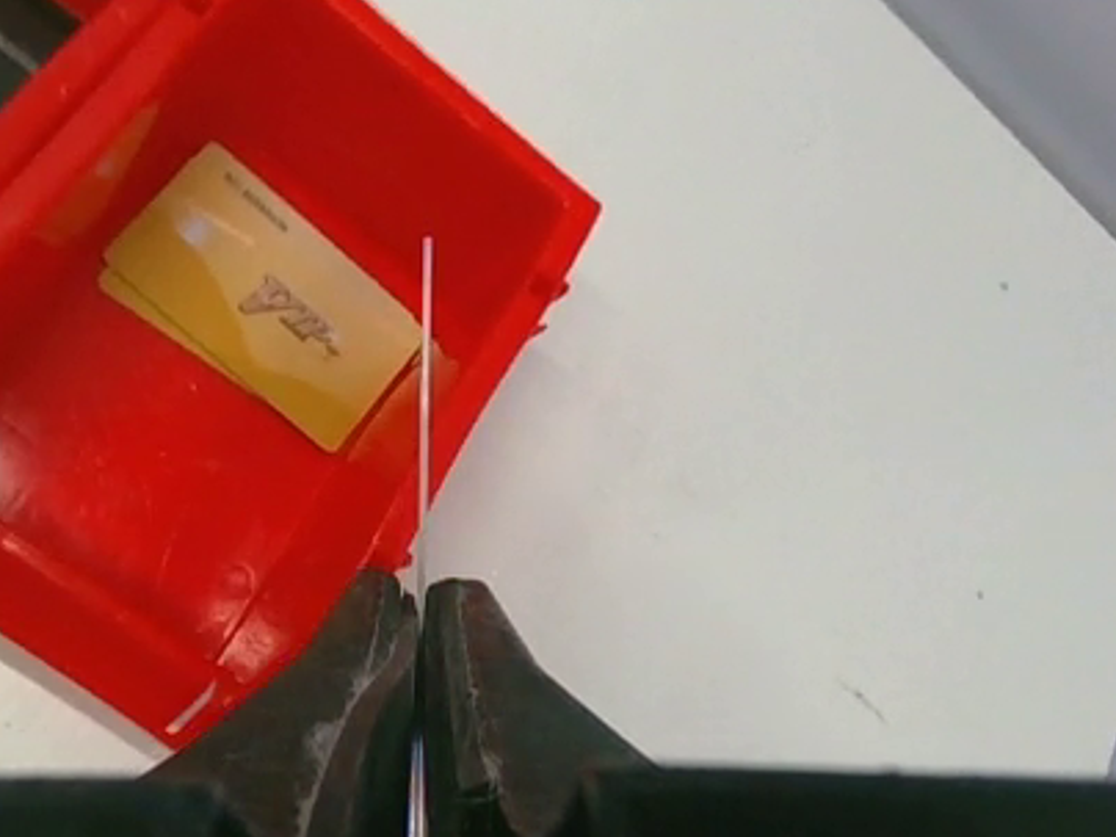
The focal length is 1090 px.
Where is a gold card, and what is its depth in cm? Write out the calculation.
Position in the image: (219, 261)
Edge pixels: (149, 207), (380, 396)
Apparent span = sqrt((380 - 149)^2 + (396 - 207)^2) = 298 px
True span ≈ 9.0 cm
Distance = focal length * true span / apparent span = 1090 * 9.0 / 298 = 32.9 cm
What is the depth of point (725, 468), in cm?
40.0
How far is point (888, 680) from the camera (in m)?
0.412
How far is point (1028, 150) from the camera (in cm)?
51.2
